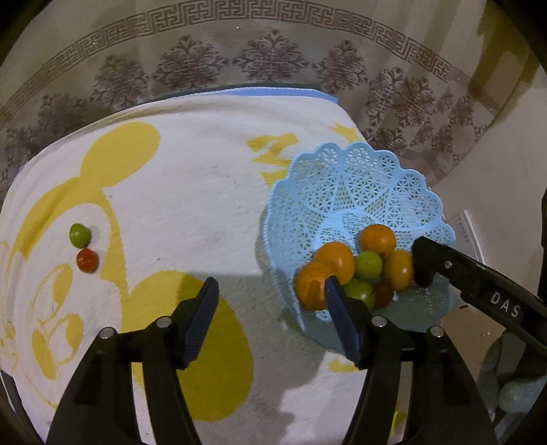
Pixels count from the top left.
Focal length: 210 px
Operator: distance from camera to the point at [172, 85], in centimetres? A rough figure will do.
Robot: 31 centimetres.
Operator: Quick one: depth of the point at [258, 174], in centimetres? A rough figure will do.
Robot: 23 centimetres.
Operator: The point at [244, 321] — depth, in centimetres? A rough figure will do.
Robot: 18 centimetres.
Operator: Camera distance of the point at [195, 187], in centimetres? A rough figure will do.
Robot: 23 centimetres.
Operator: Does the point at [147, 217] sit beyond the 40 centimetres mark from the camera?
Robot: No.
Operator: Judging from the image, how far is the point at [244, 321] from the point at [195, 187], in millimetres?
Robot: 152 millimetres.
